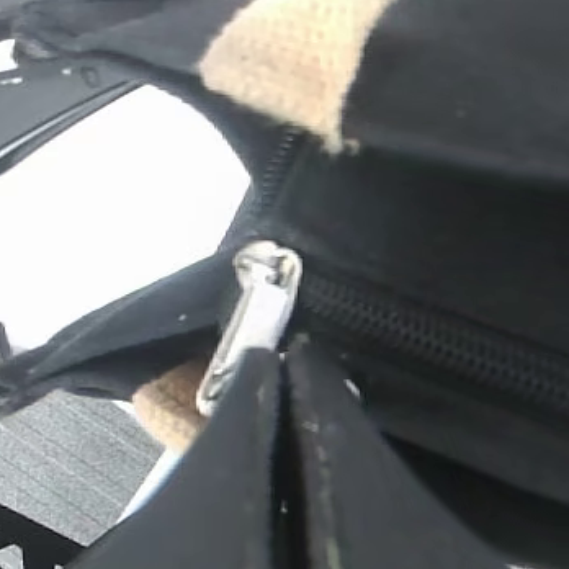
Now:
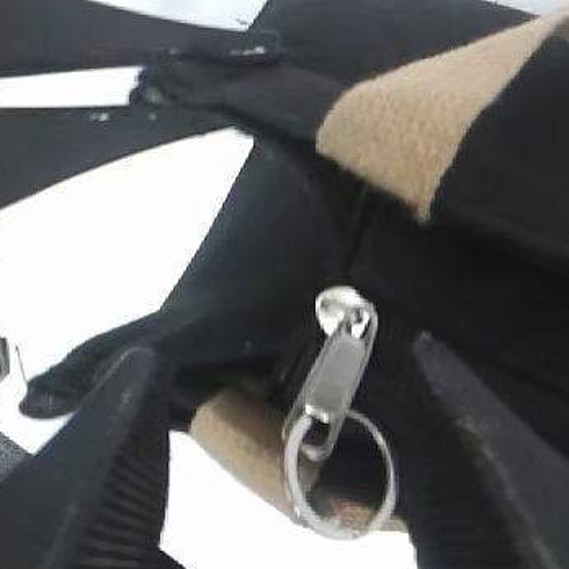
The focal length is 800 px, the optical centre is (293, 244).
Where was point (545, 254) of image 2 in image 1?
[487, 173]
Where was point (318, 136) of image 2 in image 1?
[201, 69]
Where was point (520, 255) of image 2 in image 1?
[462, 178]
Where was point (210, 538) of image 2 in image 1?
hidden
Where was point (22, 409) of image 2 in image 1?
out of view
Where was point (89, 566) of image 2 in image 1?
on the gripper
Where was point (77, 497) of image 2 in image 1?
on the gripper
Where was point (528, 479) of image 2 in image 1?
on the gripper
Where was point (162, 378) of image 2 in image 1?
on the gripper
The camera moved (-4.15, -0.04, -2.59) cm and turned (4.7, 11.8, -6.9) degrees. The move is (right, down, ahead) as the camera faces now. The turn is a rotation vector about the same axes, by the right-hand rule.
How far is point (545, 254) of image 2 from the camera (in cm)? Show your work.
In image 1: (487, 173)
Lens distortion: small
Without the rotation = (487, 173) rotated by (-4.7, -11.8, 6.9) degrees = (322, 253)
Disparity in x = 322 - 545 = -223 px
Pixels from centre = 322 - 293 = 29 px
Depth = (focal length × move right - pixels from centre × move ahead) / disparity = (800 × (-4.15) - 29 × (-2.59)) / (-223) = (-3320 - (-75.11)) / (-223) = -3244.89 / (-223) = 14.6 cm
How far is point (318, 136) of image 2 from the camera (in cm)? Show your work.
In image 1: (201, 69)
Lens distortion: small
Without the rotation = (201, 69) rotated by (-4.7, -11.8, 6.9) degrees = (49, 111)
Disparity in x = 49 - 318 = -269 px
Pixels from centre = 49 - 293 = -244 px
Depth = (focal length × move right - pixels from centre × move ahead) / disparity = (800 × (-4.15) - (-244) × (-2.59)) / (-269) = (-3320 - 631.96) / (-269) = -3951.96 / (-269) = 14.7 cm
